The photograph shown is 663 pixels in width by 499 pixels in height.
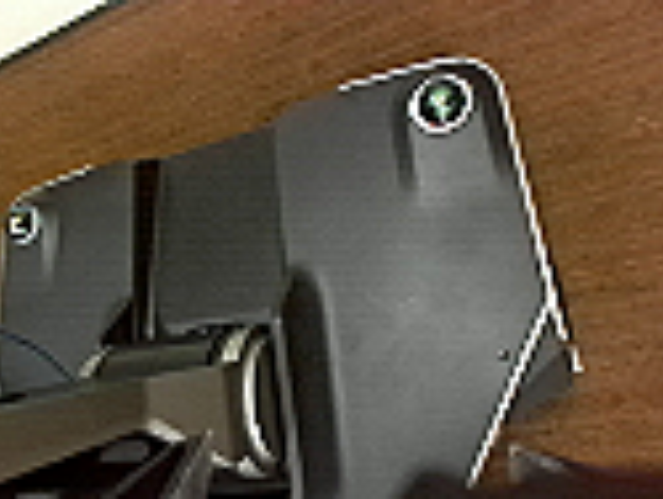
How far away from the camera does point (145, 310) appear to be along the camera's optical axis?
1.766 feet

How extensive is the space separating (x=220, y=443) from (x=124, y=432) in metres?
0.086

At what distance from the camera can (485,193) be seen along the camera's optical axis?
43.1 centimetres

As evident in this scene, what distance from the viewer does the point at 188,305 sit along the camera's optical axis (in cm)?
53.4

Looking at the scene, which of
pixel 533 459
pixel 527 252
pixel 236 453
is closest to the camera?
pixel 533 459

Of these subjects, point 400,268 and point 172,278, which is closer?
point 400,268

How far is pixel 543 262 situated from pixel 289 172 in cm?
25.1

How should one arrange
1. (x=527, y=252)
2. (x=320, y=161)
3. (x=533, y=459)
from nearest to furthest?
(x=533, y=459), (x=527, y=252), (x=320, y=161)

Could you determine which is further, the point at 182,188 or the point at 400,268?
the point at 182,188

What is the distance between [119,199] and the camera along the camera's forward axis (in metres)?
0.568

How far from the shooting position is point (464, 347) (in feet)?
1.347

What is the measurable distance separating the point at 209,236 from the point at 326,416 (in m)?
0.250

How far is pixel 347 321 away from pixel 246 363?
0.342 ft

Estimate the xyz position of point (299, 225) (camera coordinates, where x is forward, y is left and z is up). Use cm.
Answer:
(47.4, 3.2, 2.4)

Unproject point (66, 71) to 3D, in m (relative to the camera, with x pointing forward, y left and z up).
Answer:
(0.822, 0.474, 0.319)

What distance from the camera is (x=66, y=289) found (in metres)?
0.565

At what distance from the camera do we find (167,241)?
0.572 metres

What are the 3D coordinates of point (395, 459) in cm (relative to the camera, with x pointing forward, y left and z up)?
(40.6, -5.3, -17.6)

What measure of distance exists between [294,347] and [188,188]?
271mm

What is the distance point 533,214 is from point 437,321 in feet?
0.395

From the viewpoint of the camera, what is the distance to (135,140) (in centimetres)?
69.5

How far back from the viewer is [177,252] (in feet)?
1.843
